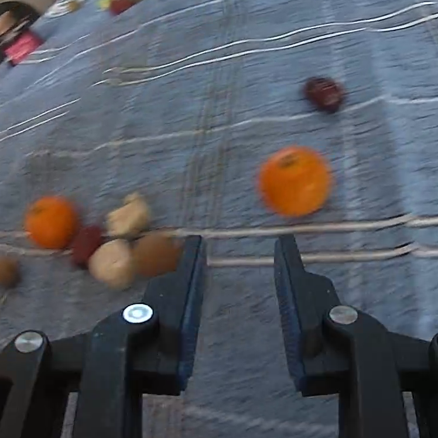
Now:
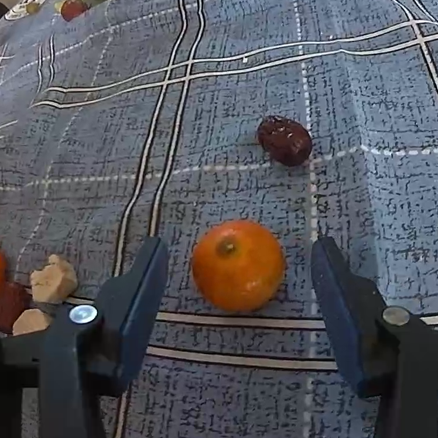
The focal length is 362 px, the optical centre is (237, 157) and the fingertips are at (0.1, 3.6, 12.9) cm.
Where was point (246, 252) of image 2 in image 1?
[304, 163]
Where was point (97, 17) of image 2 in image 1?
[146, 9]
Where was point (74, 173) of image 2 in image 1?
[141, 134]
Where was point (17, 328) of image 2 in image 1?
[94, 260]
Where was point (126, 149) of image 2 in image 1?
[189, 111]
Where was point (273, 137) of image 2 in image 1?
[314, 94]
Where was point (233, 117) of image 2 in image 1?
[280, 82]
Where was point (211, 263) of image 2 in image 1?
[276, 173]
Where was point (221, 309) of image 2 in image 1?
[282, 215]
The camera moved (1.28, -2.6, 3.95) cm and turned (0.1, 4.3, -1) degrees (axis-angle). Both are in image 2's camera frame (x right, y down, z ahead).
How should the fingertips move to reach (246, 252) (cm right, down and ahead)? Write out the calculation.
Same point in image 1: (304, 163)
Lens distortion: small
Corrected for the turn = (304, 163) rotated by (-0.1, -4.3, 1) degrees = (276, 164)
Disparity in y = 164 - 252 = -88 px
Pixels from centre = 164 - 157 = 7 px
Depth = (focal length * move down - pixels from centre * move ahead) / disparity = (362 * (-2.6) - 7 * 3.95) / (-88) = (-941.2 - 27.65) / (-88) = -968.85 / (-88) = 11.0 cm
Right of the camera = (x - centre x) * depth / focal length = (246 - 237) * 11.0 / 362 = 0.3 cm
Down from the camera = (y - centre y) * depth / focal length = (252 - 157) * 11.0 / 362 = 2.9 cm
Offset = (right, down, depth) - fingertips = (0.3, 2.9, 11.0) - (0.1, 3.6, 12.9) = (0.2, -0.7, -1.9) cm
Is that point where the fingertips would close? maybe
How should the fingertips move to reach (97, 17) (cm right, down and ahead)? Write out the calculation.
Same point in image 1: (146, 9)
Lens distortion: too large to triangulate
Depth by eye ~ 29.7 cm
Right of the camera ~ -12.8 cm
Down from the camera ~ -12.9 cm
Offset = (right, down, depth) - fingertips = (-12.8, -12.9, 29.7) - (0.1, 3.6, 12.9) = (-12.9, -16.5, 16.8) cm
Is that point where the fingertips would close? no
